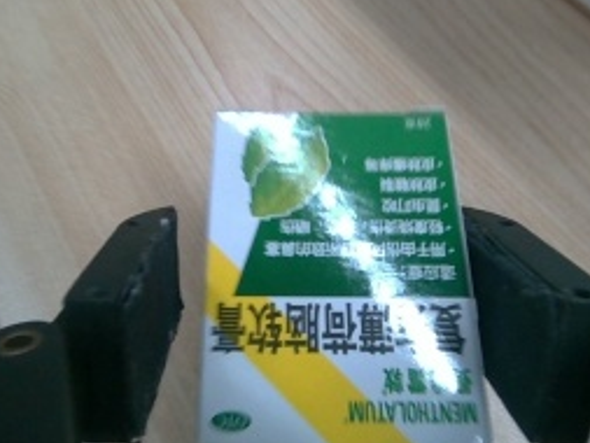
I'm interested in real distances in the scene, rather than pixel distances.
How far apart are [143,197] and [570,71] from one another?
0.446 feet

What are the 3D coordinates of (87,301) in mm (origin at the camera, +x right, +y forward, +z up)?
(-28, 66, -11)

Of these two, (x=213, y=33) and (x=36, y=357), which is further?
(x=213, y=33)

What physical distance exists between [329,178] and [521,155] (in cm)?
9.0

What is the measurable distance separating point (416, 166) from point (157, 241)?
0.147 feet

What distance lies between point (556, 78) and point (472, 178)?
1.81 inches

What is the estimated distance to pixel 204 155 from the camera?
0.482 feet

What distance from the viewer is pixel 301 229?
0.080m

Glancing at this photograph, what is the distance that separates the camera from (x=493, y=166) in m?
0.148

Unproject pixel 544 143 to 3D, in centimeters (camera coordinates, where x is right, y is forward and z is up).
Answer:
(7.3, 15.1, 2.3)

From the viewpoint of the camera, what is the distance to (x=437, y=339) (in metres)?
0.076

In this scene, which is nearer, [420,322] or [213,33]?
[420,322]

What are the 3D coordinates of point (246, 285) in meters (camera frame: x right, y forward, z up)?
(-0.007, 0.077, -0.010)

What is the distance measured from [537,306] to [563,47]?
12.6 centimetres

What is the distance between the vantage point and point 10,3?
167mm

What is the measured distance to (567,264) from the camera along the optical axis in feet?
0.252

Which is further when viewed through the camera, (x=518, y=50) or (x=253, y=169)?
(x=518, y=50)

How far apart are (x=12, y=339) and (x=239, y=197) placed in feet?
0.125

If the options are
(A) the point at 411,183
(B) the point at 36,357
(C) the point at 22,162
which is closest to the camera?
(B) the point at 36,357

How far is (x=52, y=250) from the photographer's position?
0.136 metres

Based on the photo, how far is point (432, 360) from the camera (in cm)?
7.5

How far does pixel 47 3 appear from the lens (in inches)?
6.56

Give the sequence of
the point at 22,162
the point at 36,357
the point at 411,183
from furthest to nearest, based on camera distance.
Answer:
the point at 22,162
the point at 411,183
the point at 36,357
